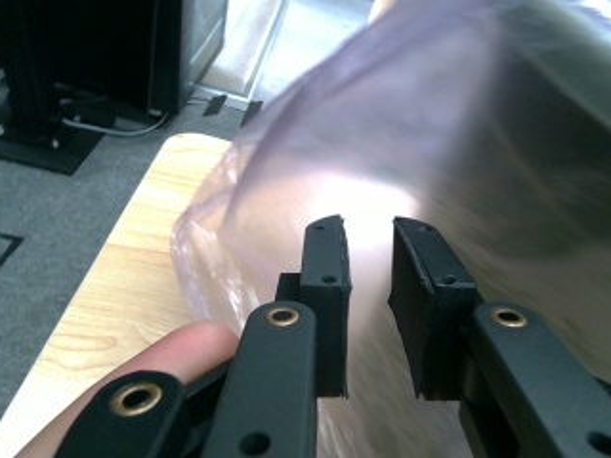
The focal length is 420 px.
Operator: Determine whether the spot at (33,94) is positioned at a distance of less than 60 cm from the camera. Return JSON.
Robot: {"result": false}
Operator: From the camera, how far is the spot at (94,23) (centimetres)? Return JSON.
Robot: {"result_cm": 113}
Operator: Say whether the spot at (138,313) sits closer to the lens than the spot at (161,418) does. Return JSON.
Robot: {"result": false}
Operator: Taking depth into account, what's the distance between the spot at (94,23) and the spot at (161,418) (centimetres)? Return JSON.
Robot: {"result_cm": 134}
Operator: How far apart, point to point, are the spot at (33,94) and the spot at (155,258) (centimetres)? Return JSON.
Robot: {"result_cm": 116}
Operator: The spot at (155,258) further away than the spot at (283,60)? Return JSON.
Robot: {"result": false}
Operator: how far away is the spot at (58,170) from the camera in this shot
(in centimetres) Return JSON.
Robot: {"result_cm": 115}
